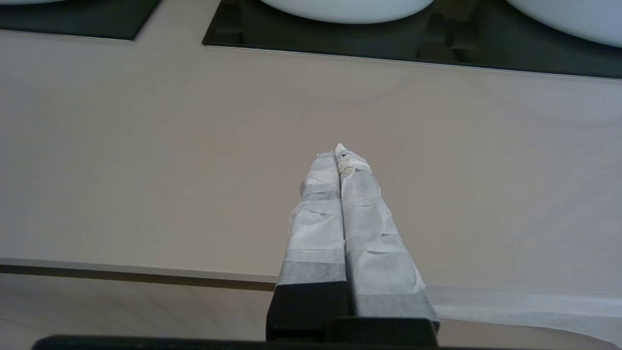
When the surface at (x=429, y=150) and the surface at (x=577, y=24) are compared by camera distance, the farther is the surface at (x=577, y=24).
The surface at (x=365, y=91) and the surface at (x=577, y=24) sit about 29 centimetres from each other.
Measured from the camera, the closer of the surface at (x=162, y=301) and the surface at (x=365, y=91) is the surface at (x=162, y=301).
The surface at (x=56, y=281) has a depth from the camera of 22 centimetres.
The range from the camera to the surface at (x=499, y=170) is 29 centimetres.
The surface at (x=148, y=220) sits 25 centimetres from the camera.
